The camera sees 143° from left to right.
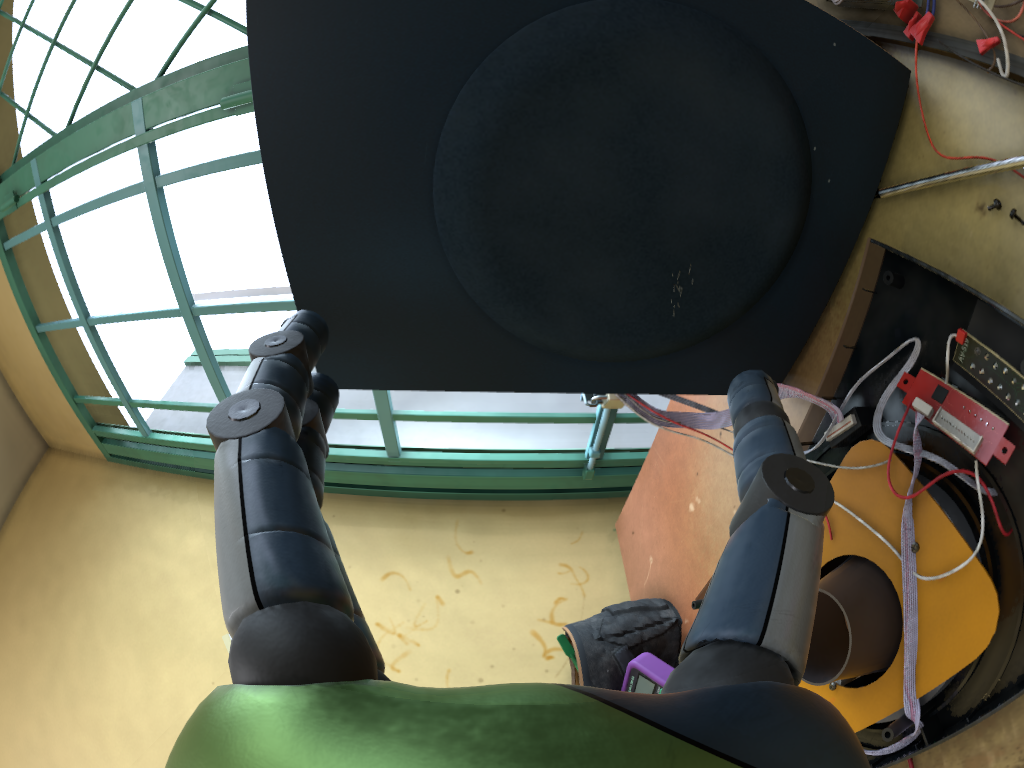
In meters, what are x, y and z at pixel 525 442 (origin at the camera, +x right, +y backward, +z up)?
(0.033, -0.998, -0.144)

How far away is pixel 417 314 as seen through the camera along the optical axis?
9.02 inches

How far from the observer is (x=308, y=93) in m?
0.137

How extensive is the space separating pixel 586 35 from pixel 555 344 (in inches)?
6.58

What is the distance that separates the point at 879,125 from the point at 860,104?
22 millimetres

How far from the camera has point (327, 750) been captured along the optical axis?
0.022m

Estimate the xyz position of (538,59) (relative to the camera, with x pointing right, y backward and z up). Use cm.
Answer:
(1.1, -13.0, 13.2)

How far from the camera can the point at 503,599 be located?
65.0cm

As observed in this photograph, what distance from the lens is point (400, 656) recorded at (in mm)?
552

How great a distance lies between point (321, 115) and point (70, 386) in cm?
110.8

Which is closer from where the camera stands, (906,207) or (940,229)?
(940,229)

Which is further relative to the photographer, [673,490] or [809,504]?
[673,490]

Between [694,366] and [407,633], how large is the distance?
2.025 feet

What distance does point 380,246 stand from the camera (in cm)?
19.7

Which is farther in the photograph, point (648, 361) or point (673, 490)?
point (673, 490)

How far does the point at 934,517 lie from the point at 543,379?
0.245m

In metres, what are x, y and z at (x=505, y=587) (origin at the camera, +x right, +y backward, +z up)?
(-0.012, -0.668, -0.363)

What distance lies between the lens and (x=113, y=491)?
2.222ft

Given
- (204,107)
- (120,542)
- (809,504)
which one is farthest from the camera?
(120,542)

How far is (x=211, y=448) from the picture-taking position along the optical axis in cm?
70.4

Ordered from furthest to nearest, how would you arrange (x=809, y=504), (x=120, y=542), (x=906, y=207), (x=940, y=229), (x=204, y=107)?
(x=120, y=542) > (x=204, y=107) > (x=906, y=207) > (x=940, y=229) > (x=809, y=504)

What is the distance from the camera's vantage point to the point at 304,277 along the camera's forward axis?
0.206 meters

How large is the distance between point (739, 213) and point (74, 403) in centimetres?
129.7
